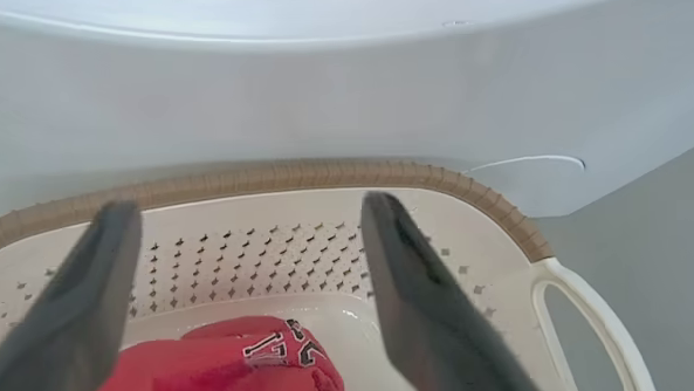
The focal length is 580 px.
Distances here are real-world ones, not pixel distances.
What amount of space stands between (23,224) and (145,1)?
0.114m

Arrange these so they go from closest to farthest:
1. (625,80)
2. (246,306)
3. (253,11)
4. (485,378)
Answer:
1. (485,378)
2. (253,11)
3. (625,80)
4. (246,306)

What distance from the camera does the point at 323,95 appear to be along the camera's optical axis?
227 mm

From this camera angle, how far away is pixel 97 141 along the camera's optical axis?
0.733 feet

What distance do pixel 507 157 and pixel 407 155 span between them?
0.225 ft

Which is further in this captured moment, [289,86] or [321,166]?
[321,166]

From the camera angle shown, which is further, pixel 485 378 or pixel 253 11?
pixel 253 11

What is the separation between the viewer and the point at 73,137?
0.215 m

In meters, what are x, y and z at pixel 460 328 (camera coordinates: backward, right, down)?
(-0.079, 0.014, 0.017)

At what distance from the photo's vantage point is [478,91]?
25.4 centimetres

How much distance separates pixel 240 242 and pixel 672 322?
34.0 centimetres

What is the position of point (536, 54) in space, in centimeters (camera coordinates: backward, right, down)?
(-23.1, 7.3, -5.5)

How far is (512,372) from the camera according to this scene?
0.243 ft

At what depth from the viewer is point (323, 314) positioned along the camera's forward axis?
38.0 centimetres

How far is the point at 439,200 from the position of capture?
0.304m

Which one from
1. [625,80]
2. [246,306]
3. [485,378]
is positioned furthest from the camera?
[246,306]

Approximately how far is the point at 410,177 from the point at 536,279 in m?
0.074

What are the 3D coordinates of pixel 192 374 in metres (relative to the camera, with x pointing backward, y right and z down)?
(-0.284, -0.074, 0.085)

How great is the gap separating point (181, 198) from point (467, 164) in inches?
6.38

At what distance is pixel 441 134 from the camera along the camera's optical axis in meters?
0.289

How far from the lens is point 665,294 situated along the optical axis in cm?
47.4

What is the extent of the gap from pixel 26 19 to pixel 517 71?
18.6 cm

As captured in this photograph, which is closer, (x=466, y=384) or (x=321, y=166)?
(x=466, y=384)
